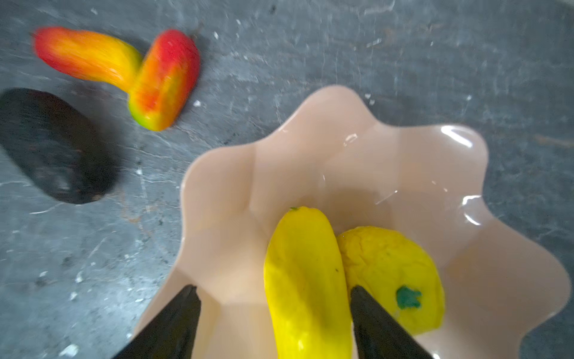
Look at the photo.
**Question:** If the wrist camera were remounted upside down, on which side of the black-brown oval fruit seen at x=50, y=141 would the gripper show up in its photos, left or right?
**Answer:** Left

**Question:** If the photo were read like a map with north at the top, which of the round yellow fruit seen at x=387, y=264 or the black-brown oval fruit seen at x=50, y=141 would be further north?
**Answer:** The black-brown oval fruit

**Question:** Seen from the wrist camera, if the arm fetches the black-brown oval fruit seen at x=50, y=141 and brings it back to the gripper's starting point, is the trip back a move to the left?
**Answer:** No

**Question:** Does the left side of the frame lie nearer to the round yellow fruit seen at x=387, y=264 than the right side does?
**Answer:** No

